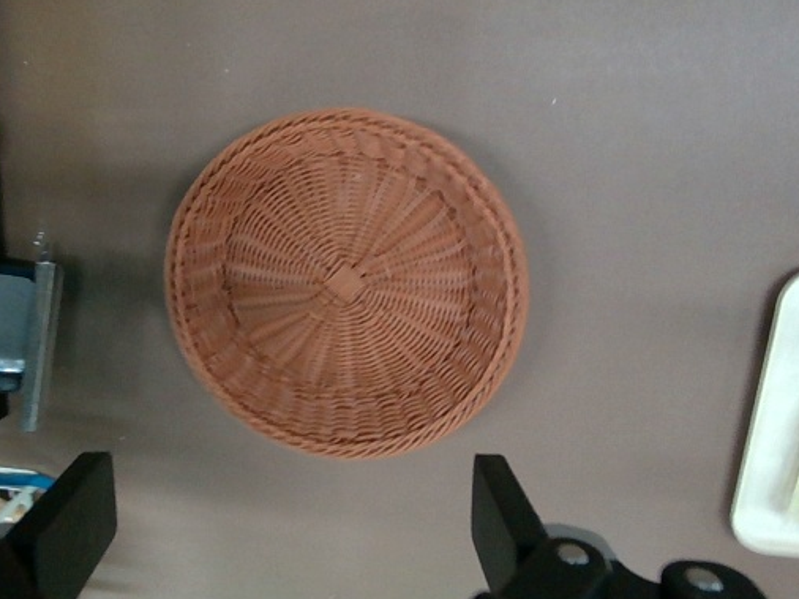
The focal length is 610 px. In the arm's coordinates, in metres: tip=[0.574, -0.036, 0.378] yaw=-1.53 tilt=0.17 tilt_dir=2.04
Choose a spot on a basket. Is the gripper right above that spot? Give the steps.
Basket: at (343, 280)
Where the gripper would land: (392, 229)
Error right in the image ≈ -0.042 m
Error up in the image ≈ -0.045 m
Image right, in the arm's axes = (cos(yaw), sin(yaw)) = (cos(-1.53), sin(-1.53)) = (0.041, -0.999)
Image up, in the arm's axes = (-sin(yaw), cos(yaw)) = (0.999, 0.041)
Move = error right * image right + error up * image up = -0.042 * (0.041, -0.999) + (-0.045) * (0.999, 0.041) = (-0.047, 0.040) m
Goal = tip + move = (0.574, -0.036) + (-0.047, 0.040) = (0.527, 0.004) m
Distance to move = sqrt((-0.047)^2 + 0.040^2) = 0.062 m
Lined up (within 0.02 m)? 0.062 >= 0.02, so no
